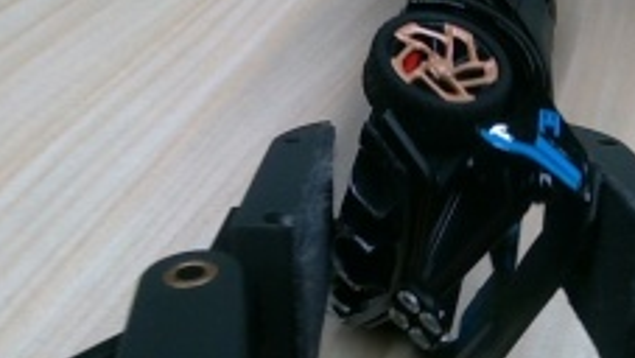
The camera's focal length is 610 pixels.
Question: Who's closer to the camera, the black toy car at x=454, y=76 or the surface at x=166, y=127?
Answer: The black toy car at x=454, y=76 is nearer the lens.

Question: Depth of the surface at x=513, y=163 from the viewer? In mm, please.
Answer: It's about 82mm away.

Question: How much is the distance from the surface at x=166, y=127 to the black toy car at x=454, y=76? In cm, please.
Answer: Straight line: 10.3cm.

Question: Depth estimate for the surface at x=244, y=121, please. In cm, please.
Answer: Looks like 17.0cm.

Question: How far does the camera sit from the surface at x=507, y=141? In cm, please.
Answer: 8.2cm, roughly.

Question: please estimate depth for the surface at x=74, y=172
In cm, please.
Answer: I'd estimate 16.1cm.

